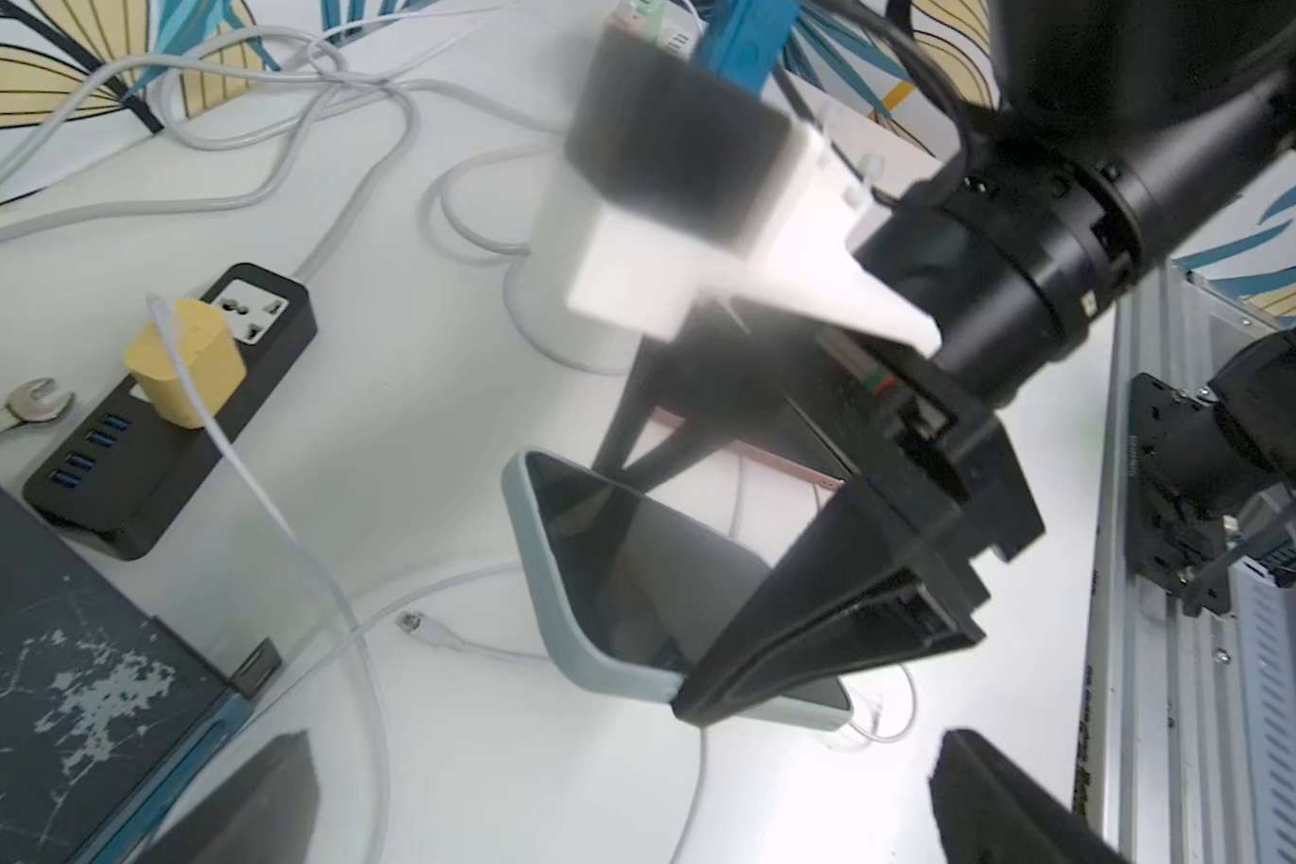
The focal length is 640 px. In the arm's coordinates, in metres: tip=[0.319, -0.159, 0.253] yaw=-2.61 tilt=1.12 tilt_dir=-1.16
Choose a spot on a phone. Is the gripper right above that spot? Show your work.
Phone: at (638, 581)
Going straight down, the gripper lands at: (494, 855)
Error right in the image ≈ 0.023 m
Error up in the image ≈ 0.055 m
Image right, in the arm's axes = (cos(yaw), sin(yaw)) = (cos(-2.61), sin(-2.61)) = (-0.862, -0.507)
Image up, in the arm's axes = (-sin(yaw), cos(yaw)) = (0.507, -0.862)
Move = error right × image right + error up × image up = 0.023 × (-0.862, -0.507) + 0.055 × (0.507, -0.862) = (0.008, -0.059) m
Goal = tip + move = (0.319, -0.159) + (0.008, -0.059) = (0.327, -0.218) m
Length of the move = √(0.008² + (-0.059)²) = 0.060 m
Lined up (within 0.02 m)? 0.060 ≥ 0.02, so no
